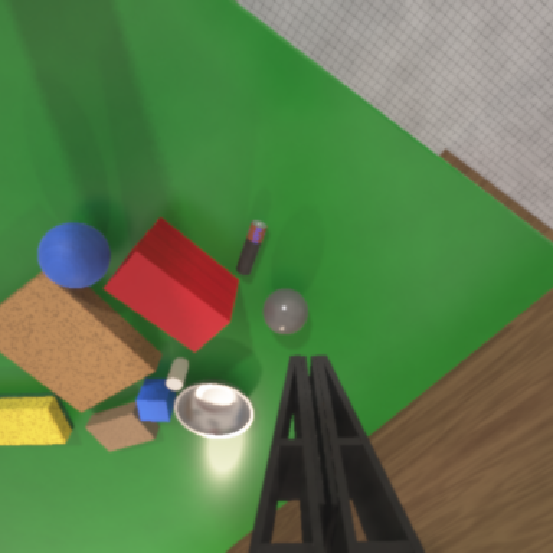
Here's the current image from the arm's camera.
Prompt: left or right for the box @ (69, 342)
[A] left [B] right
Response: [A]

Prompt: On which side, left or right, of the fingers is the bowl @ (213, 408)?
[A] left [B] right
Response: [A]

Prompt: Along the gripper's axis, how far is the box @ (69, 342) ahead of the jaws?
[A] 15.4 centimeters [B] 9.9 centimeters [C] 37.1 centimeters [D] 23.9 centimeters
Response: [D]

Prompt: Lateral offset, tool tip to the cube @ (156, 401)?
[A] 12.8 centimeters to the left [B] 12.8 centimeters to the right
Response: [A]

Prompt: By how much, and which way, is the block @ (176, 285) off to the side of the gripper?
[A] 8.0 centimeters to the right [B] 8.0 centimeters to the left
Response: [B]

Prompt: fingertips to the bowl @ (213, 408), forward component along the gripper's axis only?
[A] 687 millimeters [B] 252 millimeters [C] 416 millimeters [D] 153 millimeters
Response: [B]

